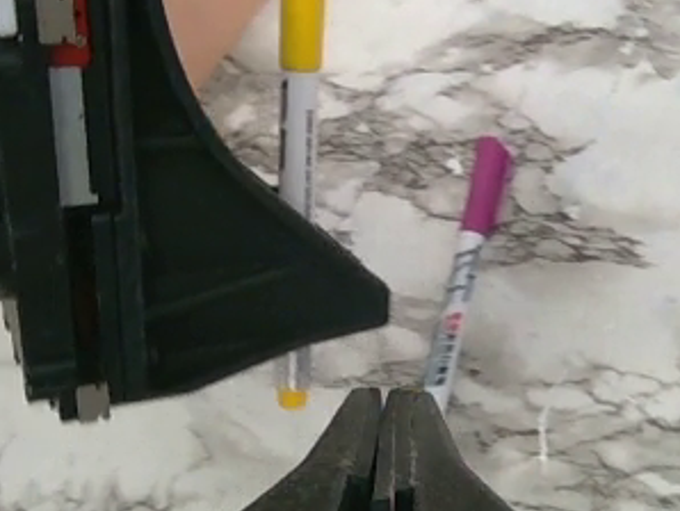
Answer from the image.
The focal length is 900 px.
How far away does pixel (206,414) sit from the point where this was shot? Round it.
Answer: 38 centimeters from the camera.
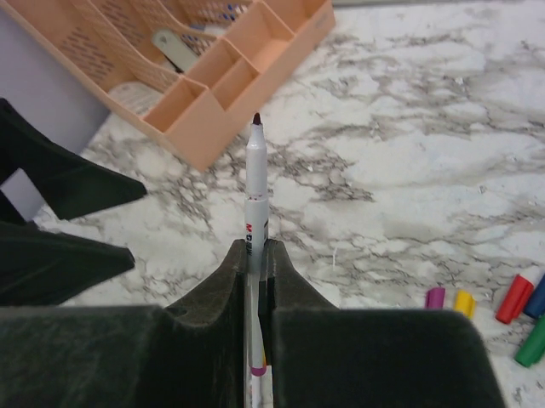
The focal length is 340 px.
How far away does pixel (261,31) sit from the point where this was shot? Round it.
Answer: 51 centimeters from the camera.
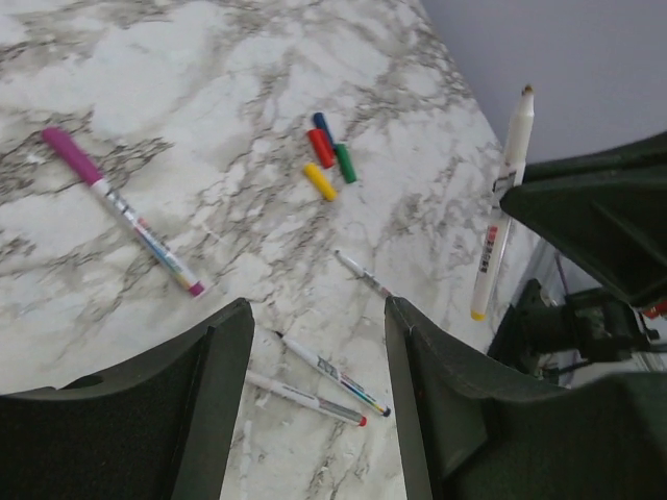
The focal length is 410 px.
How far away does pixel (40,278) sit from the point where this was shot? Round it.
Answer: 24 centimeters from the camera.
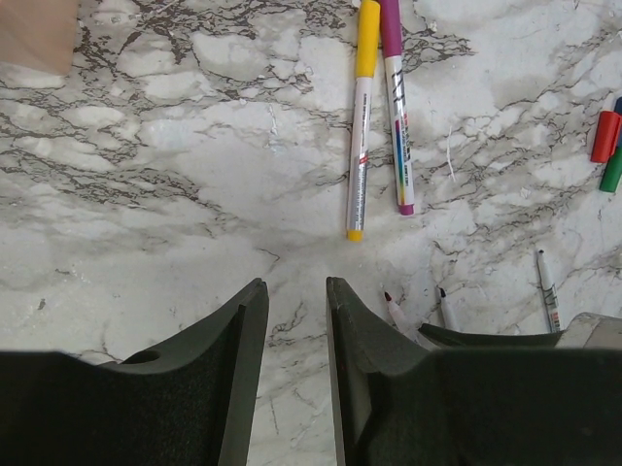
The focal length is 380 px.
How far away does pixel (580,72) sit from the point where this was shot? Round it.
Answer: 30 centimeters from the camera.
